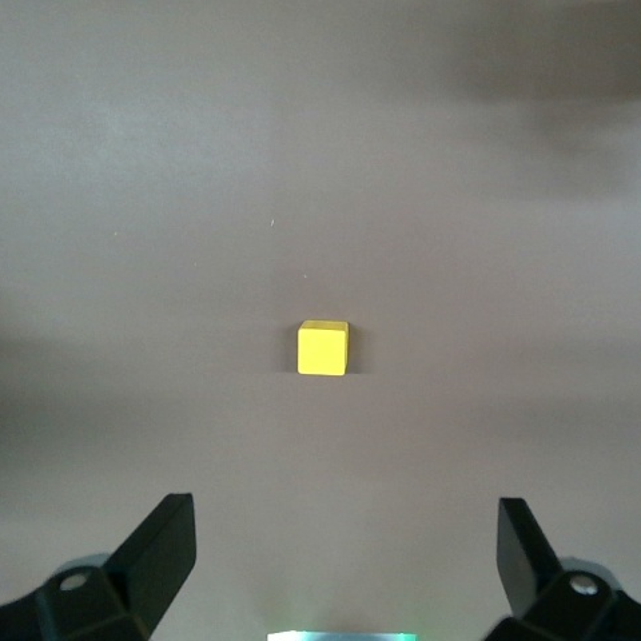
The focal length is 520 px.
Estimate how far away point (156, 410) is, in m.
0.603
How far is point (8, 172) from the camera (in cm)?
54.9
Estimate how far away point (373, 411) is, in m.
0.605
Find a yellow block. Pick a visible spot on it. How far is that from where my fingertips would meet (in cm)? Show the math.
Where the fingertips would meet: pixel (351, 510), depth: about 16.4 cm
Yellow block: pixel (323, 339), depth: about 53.9 cm
Forward = object depth - fingertip depth = 53.9 - 16.4 = 37.5 cm
Right of the fingertips: about -5.3 cm
Down from the fingertips: about -4.2 cm
Total distance = sqrt(forward^2 + right^2 + down^2) = sqrt(37.5^2 + (-5.3)^2 + (-4.2)^2) = 38.1 cm
